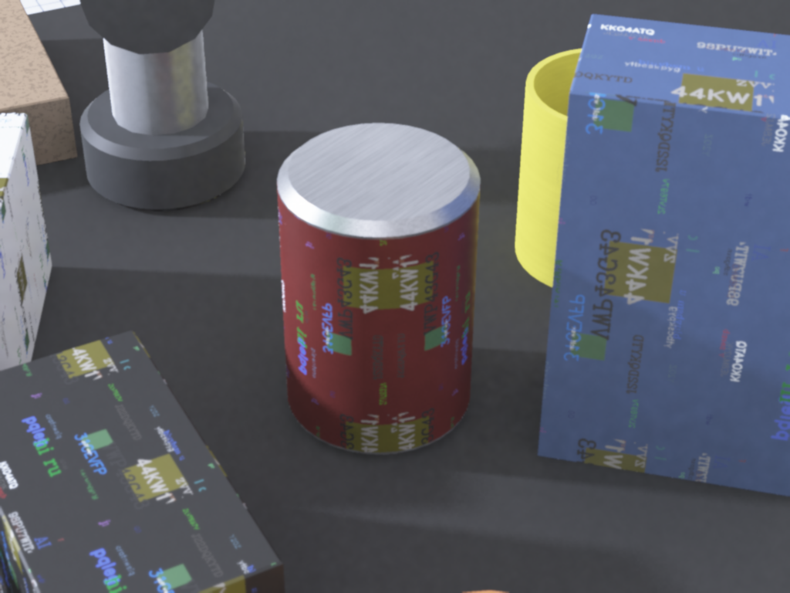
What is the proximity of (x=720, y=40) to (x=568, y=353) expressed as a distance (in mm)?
124

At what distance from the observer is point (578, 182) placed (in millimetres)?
506

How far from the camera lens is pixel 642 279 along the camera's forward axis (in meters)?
0.52

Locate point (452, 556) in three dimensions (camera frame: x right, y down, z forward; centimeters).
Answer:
(2.1, 9.4, 54.2)

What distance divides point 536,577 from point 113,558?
16.7cm

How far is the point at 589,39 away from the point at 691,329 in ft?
0.35

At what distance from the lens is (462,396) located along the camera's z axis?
587 mm

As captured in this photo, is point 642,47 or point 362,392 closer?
point 642,47

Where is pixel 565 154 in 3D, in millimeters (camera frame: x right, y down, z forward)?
(57, -47, 500)

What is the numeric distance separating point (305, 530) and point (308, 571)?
0.81 inches

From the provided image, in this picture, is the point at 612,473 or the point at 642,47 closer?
the point at 642,47

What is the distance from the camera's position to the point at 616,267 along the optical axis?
52.2 centimetres

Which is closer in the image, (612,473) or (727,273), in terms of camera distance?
(727,273)

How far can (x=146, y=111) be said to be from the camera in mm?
699

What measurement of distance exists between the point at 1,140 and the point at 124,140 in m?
0.10

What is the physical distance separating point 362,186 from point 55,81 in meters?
0.27

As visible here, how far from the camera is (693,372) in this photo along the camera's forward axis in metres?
0.54

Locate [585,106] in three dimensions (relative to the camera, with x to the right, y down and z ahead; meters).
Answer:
(0.062, -0.062, 0.488)

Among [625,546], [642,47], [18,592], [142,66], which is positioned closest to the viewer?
[18,592]

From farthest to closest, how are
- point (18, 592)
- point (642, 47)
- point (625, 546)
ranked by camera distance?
1. point (625, 546)
2. point (642, 47)
3. point (18, 592)

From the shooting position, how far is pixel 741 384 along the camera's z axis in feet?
1.77

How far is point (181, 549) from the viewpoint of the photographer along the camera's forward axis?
0.44 metres

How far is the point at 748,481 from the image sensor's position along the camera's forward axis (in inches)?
22.30
